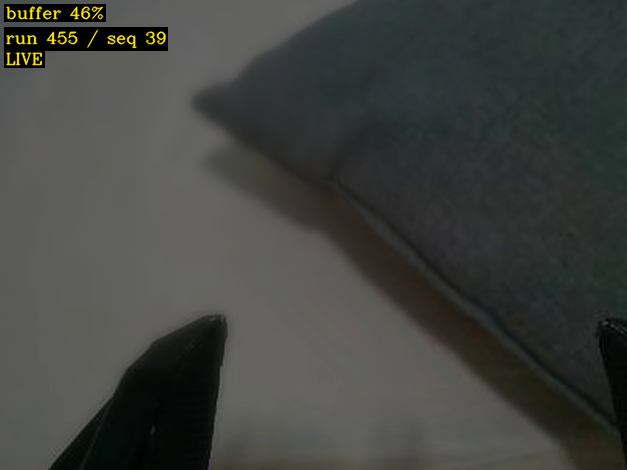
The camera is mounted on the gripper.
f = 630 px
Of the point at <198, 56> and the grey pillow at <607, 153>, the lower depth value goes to the grey pillow at <607, 153>.
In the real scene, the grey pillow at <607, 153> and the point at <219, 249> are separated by 22.0 cm, point to point.
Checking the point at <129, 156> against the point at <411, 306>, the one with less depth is the point at <411, 306>.
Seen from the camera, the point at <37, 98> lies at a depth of 47.4 cm.
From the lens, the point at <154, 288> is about 36.2 cm away.
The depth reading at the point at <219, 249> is 36.9 cm.
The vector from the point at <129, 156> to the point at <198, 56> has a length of 10.2 cm.
